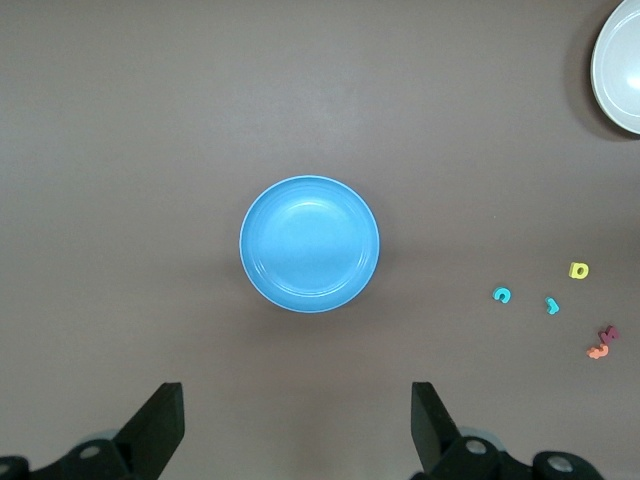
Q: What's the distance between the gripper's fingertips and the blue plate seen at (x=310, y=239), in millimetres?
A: About 406 millimetres from the blue plate seen at (x=310, y=239).
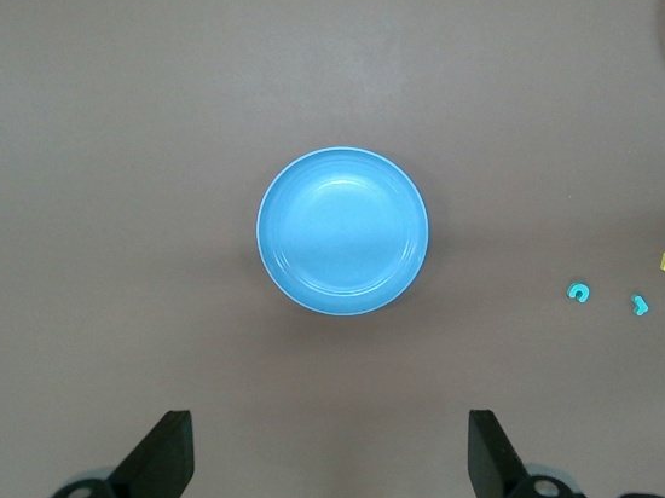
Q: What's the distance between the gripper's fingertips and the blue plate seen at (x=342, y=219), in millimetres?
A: About 400 millimetres from the blue plate seen at (x=342, y=219).
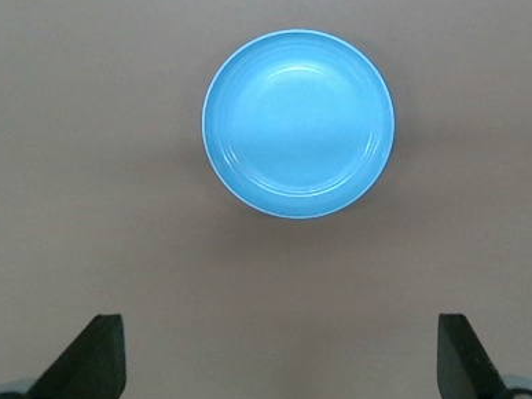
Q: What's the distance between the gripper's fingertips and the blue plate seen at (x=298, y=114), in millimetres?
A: About 407 millimetres from the blue plate seen at (x=298, y=114).
